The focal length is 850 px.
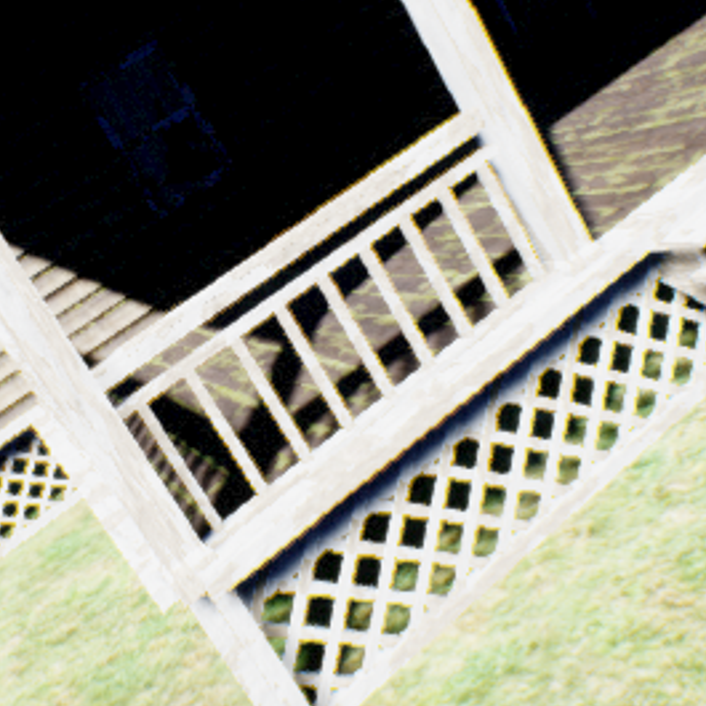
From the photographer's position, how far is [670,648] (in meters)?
3.84

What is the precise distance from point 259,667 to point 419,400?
4.65 ft

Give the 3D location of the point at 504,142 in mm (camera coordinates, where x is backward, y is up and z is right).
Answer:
(-4358, 1066, 716)

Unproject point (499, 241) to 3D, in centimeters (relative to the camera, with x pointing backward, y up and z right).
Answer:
(-589, 77, 92)

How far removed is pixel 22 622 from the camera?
6745 mm

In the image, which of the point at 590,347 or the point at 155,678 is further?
the point at 590,347

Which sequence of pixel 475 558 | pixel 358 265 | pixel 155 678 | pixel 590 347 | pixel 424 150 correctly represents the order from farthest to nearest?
pixel 358 265 → pixel 590 347 → pixel 155 678 → pixel 475 558 → pixel 424 150

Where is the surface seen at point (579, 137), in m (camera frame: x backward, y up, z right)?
(-7.11, 1.76, 1.74)

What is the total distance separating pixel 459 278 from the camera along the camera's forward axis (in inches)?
222

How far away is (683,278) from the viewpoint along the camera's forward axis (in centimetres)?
489

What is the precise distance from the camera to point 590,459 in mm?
4881

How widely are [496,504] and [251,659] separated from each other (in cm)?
180

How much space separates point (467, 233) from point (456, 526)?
1779mm

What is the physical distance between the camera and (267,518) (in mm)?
3914

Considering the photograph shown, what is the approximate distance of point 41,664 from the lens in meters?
6.03

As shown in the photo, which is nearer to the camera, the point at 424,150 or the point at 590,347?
the point at 424,150

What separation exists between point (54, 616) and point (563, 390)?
14.1ft

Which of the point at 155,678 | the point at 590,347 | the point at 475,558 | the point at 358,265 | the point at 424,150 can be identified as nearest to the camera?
the point at 424,150

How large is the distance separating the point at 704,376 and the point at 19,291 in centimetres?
377

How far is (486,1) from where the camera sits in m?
10.2

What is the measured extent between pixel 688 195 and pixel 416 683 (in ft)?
9.28

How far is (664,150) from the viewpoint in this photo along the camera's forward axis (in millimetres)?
5851

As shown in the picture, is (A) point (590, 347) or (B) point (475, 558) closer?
(B) point (475, 558)
